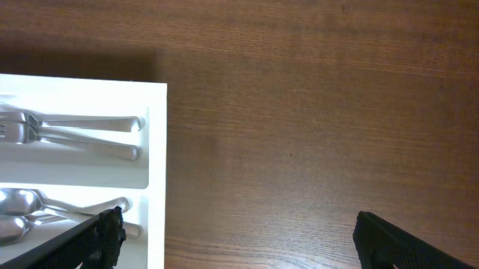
how much to move the arm left or right and up or down so it lines up with the spoon near 16,225 -> 0.279 m to the left, then 0.159 m down
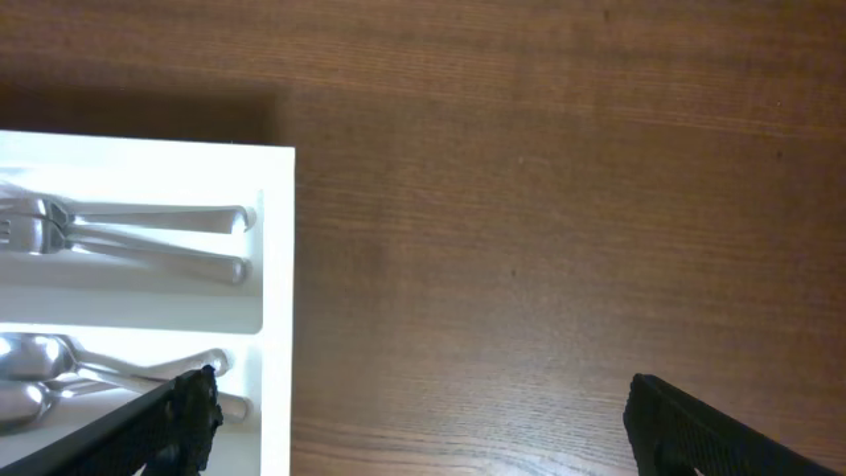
how much to move the arm left or right and up or down so it lines up with the spoon near 28,398 -> 0.279 m to the left, then 0.159 m down
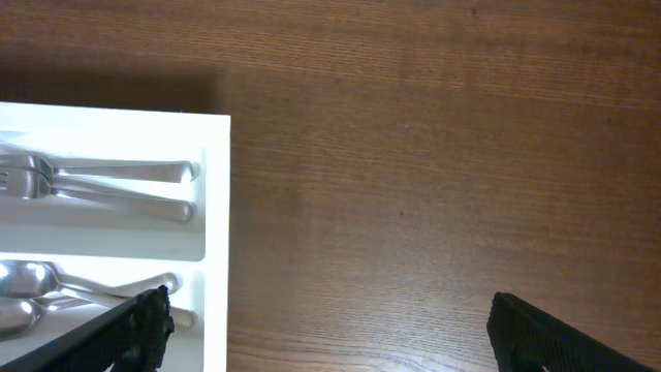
how much to move the arm left or right and up or down so it lines up with the spoon near 22,311 -> 0.279 m to the left, then 0.159 m down
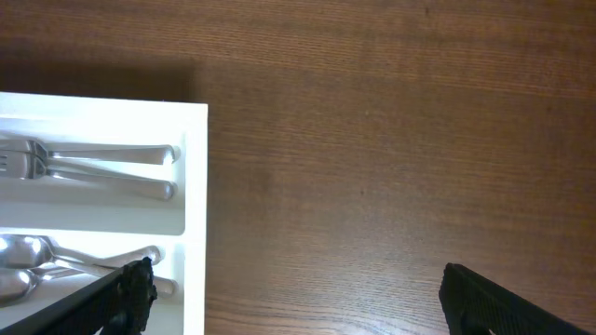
how much to move the arm left or right and up or down so it lines up with the spoon near 20,280 -> 0.279 m to the left, then 0.160 m down
